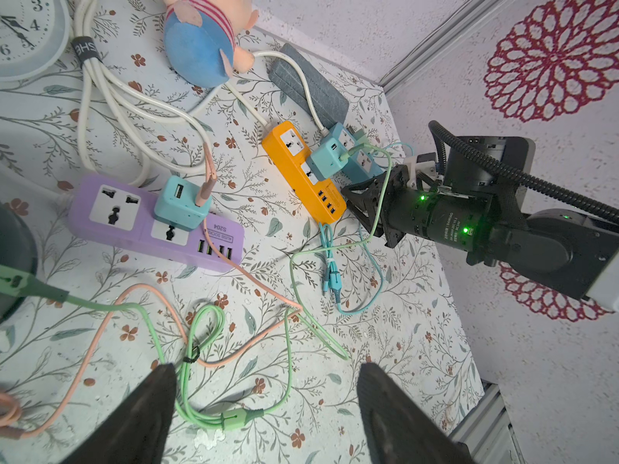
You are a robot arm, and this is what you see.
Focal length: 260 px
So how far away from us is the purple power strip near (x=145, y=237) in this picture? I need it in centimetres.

About 21.3 centimetres.

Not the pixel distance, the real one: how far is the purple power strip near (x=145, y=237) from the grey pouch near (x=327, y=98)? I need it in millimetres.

About 383 millimetres.

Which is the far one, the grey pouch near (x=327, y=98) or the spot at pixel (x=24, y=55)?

The grey pouch near (x=327, y=98).

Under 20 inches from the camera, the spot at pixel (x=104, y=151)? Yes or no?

Yes.

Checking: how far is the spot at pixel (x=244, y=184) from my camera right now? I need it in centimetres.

About 33.6 centimetres.

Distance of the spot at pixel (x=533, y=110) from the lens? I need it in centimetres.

About 58.5 centimetres.

